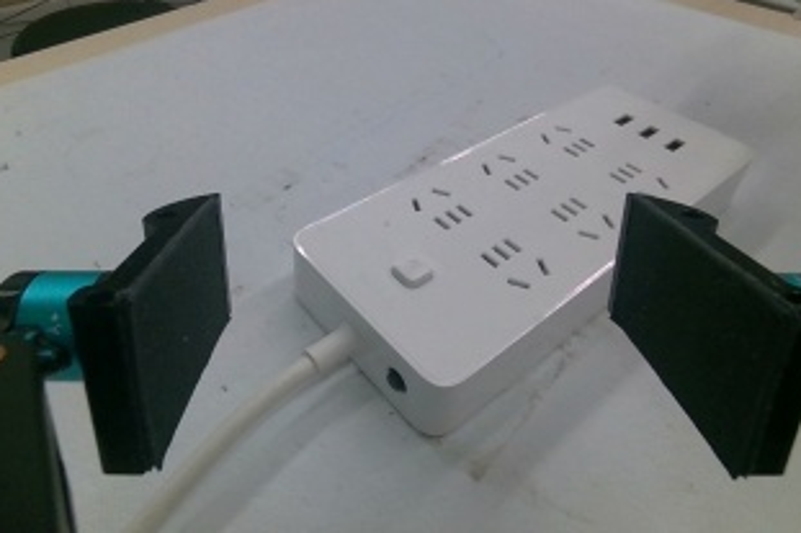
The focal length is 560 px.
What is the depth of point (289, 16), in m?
0.458
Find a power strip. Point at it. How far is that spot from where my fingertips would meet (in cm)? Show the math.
Where the fingertips would meet: at (422, 255), depth ≈ 11.2 cm
Power strip: at (459, 266), depth ≈ 20.1 cm
Forward = object depth − fingertip depth = 20.1 − 11.2 = 8.9 cm
Right of the fingertips ≈ 2.2 cm
Down from the fingertips ≈ 0.9 cm
Straight-line distance = √(forward² + right² + down²) = √(8.9² + 2.2² + 0.9²) = 9.2 cm
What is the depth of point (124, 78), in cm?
36.8
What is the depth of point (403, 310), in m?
0.184
